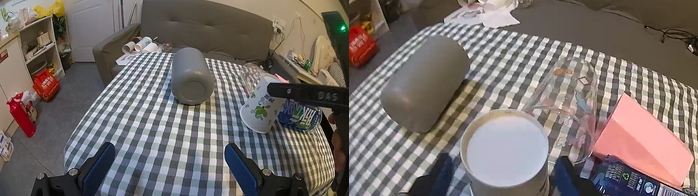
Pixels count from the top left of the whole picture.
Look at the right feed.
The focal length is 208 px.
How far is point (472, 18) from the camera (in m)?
0.823
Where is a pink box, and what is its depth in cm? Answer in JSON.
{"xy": [642, 145], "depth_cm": 13.8}
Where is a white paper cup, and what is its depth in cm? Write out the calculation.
Location: (507, 168)
Endpoints: (464, 167), (547, 165)
Size in the image = sqrt((547 - 464)**2 + (167 - 165)**2) = 83 px
True size ~ 4.7 cm
Depth = focal length * true size / size in the image = 208 * 4.7 / 83 = 11.8 cm
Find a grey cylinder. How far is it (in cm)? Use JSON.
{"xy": [426, 84], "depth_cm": 19.6}
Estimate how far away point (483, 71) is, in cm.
28.6
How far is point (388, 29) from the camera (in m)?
1.566
